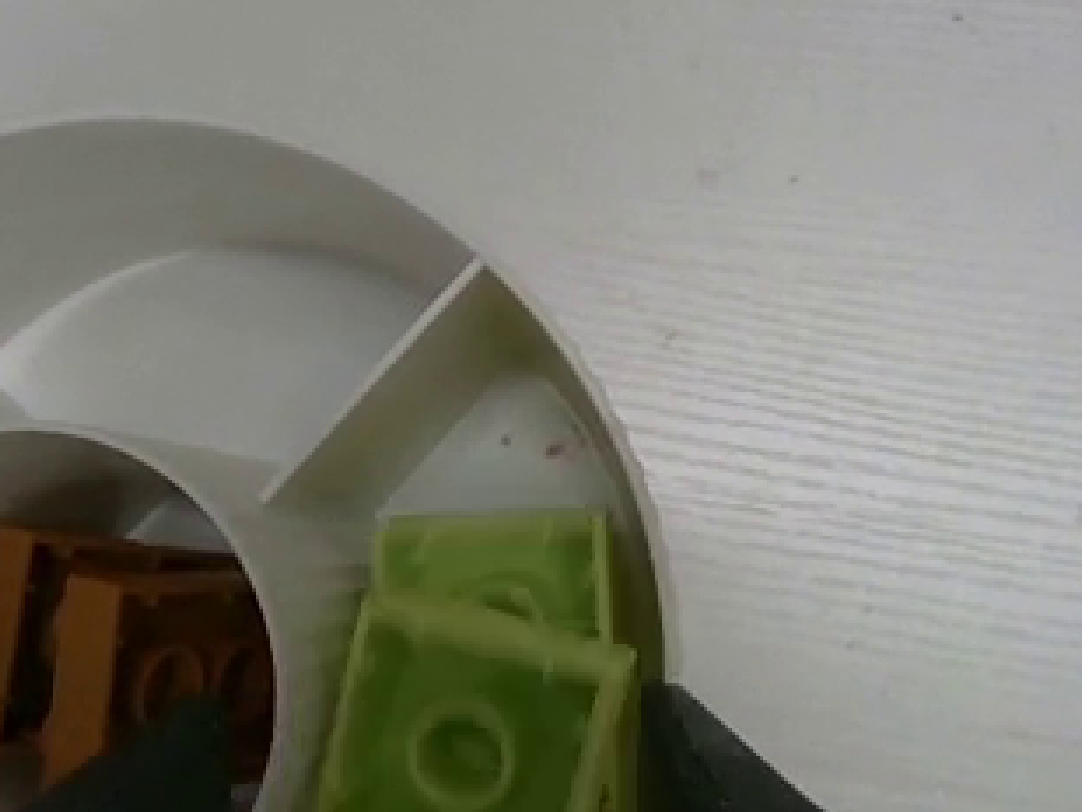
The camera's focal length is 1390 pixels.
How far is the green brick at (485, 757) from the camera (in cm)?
17.1
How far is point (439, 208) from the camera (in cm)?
27.0
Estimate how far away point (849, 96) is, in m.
0.262
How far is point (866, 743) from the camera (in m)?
0.260
